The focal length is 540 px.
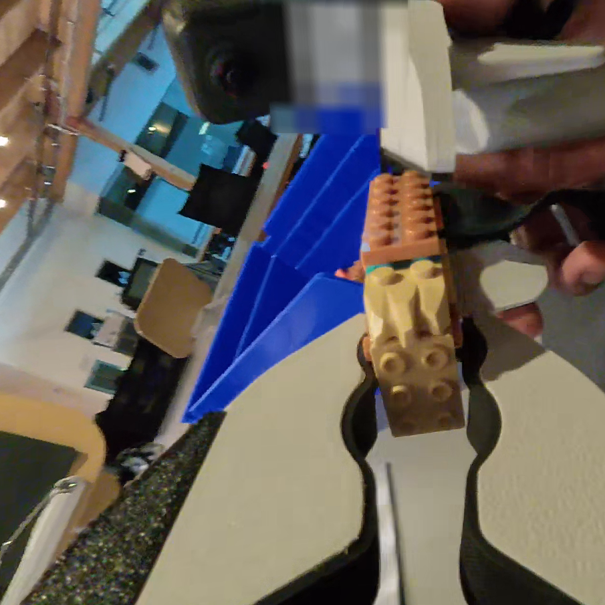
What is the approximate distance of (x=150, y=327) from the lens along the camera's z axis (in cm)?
205.8

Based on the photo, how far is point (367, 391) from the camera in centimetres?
10.0

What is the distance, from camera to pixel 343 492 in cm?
7.7

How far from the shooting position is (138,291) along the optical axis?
285.8 centimetres

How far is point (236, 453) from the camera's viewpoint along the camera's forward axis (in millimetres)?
88

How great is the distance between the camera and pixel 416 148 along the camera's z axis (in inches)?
4.65

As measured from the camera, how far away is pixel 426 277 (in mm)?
103
